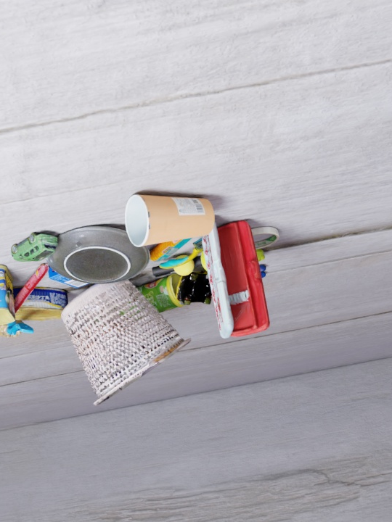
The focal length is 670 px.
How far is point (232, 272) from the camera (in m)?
1.073
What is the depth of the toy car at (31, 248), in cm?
108.6
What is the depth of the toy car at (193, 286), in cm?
136.2
